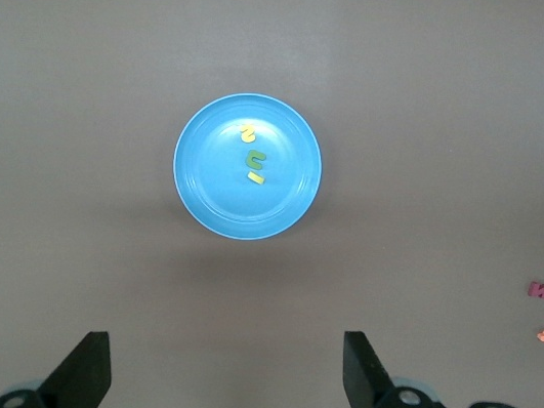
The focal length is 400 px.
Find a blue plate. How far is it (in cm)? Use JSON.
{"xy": [246, 165], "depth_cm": 54.6}
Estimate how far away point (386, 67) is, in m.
0.535
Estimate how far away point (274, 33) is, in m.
0.527
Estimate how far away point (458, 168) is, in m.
0.559
